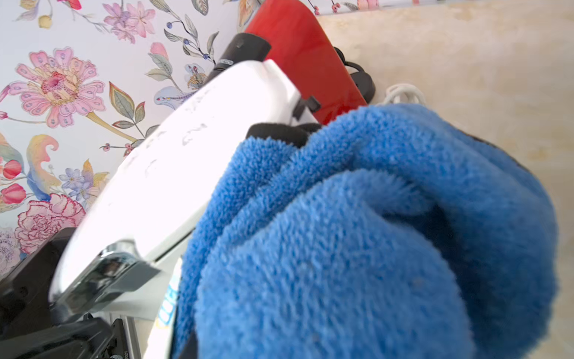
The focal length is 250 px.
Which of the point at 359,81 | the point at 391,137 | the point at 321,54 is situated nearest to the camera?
the point at 391,137

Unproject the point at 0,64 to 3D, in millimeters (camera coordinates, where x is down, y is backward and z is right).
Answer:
(-196, -390, -524)

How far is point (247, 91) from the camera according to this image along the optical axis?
0.128 metres

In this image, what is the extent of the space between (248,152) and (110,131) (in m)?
0.621

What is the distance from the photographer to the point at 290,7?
24.5 cm

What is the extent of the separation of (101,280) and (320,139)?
0.428 feet

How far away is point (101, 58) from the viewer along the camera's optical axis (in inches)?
18.98

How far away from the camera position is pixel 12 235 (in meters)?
0.482

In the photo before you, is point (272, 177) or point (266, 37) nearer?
point (272, 177)

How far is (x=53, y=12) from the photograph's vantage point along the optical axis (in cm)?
41.3

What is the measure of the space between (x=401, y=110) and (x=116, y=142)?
0.657 meters

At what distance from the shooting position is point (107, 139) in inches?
21.20

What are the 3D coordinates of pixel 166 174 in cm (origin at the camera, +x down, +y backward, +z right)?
(-0.2, -12.1, -6.2)

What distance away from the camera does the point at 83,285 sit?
12.2 cm

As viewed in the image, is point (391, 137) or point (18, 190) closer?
point (391, 137)

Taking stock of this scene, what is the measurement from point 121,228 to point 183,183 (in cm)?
4.3

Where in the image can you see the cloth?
(353, 248)

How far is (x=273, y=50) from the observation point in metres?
0.239

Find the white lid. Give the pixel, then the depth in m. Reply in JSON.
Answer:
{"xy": [170, 176], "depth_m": 0.118}
